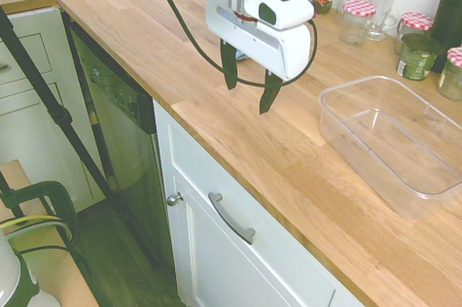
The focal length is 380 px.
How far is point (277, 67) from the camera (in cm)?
54.3
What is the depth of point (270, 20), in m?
0.49
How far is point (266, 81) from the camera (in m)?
0.58
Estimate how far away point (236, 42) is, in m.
0.59
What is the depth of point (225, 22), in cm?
59.3
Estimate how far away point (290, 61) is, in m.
0.52
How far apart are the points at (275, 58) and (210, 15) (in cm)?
15.2
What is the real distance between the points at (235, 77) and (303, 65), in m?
0.17
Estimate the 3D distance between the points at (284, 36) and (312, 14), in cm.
5.5
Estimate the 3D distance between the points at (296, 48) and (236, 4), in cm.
10.0
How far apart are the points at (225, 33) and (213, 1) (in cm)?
5.2
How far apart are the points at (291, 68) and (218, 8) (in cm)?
16.8
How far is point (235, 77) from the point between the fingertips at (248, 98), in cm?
4.5
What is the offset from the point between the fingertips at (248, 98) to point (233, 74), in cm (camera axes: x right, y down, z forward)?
-2.5, -4.2, 0.2
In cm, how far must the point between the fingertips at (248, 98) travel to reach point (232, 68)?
5.8
